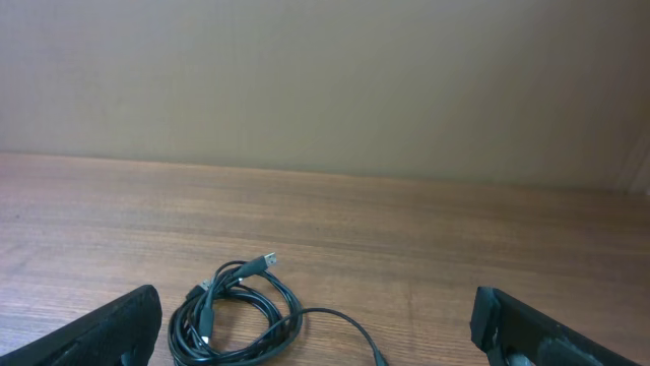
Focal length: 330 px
**How far would I have to move to get from the surface at (311, 58) to the surface at (471, 259) in a straight line, in centimetres? Digits only.**
40.1

**27 centimetres — is the surface at (268, 241) closer than that to the camera?**
Nope.

**Give the depth of the surface at (311, 58) relative to the camera. Measure in centimetres. Digits only.**
56.4

**Let me know the depth of the surface at (471, 259). Measure in centimetres. Digits only.**
41.1

**The surface at (125, 228) is how far from the surface at (142, 165), in centimetres? Digits only.**
23.7

**Quick one: depth of the surface at (142, 198), in centimetres? Digits only.**
52.6

**Tell me which of the surface at (142, 165) and the surface at (125, 228) sits nearer to the lens.**
surface at (125, 228)

